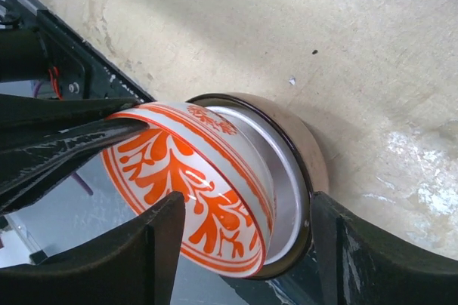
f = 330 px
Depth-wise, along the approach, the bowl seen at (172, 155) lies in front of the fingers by 55 millimetres.
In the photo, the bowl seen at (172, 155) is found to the left of the gripper.
